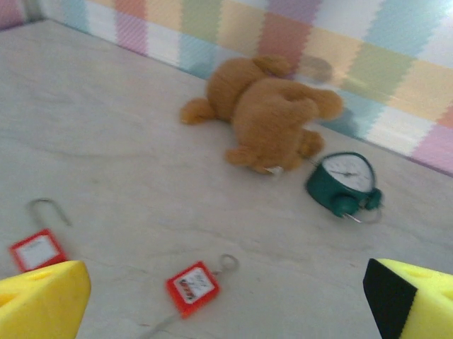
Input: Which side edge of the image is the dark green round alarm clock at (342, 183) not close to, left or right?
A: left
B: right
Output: A
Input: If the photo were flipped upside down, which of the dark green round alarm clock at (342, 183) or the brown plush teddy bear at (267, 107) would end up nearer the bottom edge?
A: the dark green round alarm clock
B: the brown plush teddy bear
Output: B
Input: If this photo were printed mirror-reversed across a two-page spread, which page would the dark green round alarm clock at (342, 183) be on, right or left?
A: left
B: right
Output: A
